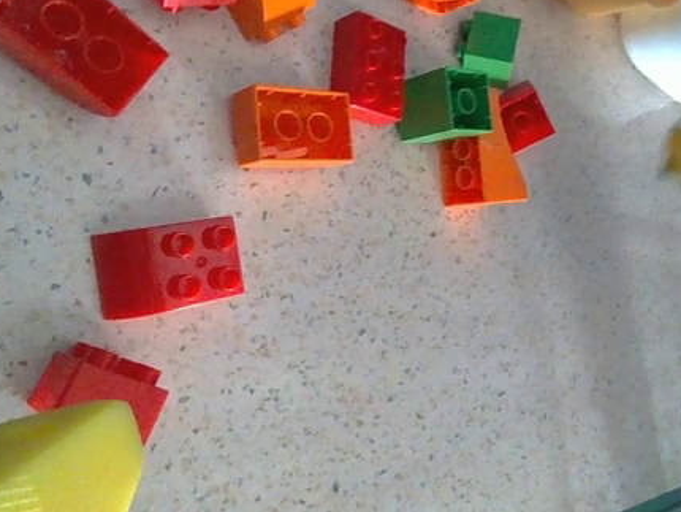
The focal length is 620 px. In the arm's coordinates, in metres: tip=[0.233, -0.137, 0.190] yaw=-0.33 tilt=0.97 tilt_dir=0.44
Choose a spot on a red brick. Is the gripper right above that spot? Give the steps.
Red brick: at (165, 265)
Going straight down, the gripper lands at: (98, 355)
Error right in the image ≈ 0.020 m
Error up in the image ≈ 0.031 m
Image right, in the arm's axes = (cos(yaw), sin(yaw)) = (cos(-0.33), sin(-0.33)) = (0.946, -0.324)
Image up, in the arm's axes = (-sin(yaw), cos(yaw)) = (0.324, 0.946)
Move = error right × image right + error up × image up = 0.020 × (0.946, -0.324) + 0.031 × (0.324, 0.946) = (0.029, 0.023) m
Target = tip + move = (0.233, -0.137) + (0.029, 0.023) = (0.262, -0.114) m
Distance to move = √(0.029² + 0.023²) = 0.037 m
Lined up (within 0.02 m)? 0.037 ≥ 0.02, so no
